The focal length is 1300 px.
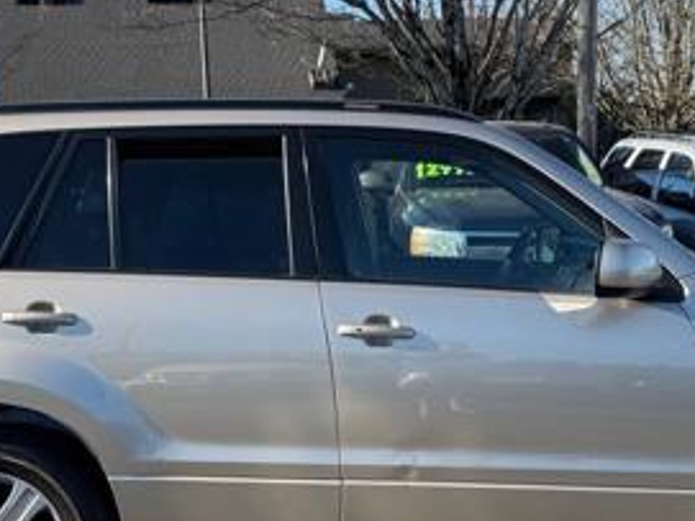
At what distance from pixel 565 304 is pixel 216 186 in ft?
4.02

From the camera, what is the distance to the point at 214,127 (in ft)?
14.5

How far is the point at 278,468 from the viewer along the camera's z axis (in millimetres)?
4173

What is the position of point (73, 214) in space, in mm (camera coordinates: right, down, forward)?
(-911, -151, 4375)

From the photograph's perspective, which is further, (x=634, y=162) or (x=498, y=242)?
(x=634, y=162)

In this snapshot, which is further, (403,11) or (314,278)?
(403,11)

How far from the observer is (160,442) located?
4.22m

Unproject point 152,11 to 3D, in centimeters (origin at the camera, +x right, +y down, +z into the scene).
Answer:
(-402, -512, 2743)

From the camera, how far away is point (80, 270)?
430 cm

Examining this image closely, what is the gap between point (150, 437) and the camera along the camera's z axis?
13.8 feet

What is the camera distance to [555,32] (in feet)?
44.9

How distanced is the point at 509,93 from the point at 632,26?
38.2 feet

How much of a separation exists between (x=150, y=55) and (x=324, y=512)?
25.4m

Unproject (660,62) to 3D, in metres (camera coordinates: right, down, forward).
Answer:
(6.02, -3.79, 25.08)

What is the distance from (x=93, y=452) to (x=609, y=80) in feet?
70.8

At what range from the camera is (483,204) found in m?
4.37

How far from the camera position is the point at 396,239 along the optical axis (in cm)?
432

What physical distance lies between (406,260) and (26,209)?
1.28 meters

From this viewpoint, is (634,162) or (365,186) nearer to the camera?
(365,186)

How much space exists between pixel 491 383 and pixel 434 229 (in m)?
0.60

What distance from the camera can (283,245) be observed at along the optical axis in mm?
4281
